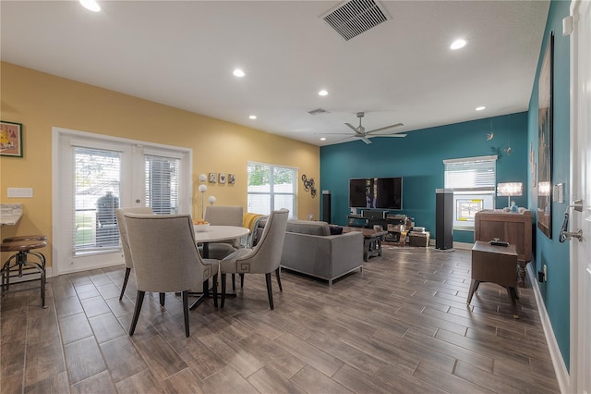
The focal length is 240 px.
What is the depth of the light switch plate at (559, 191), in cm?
147.7
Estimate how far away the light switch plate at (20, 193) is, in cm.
310.0
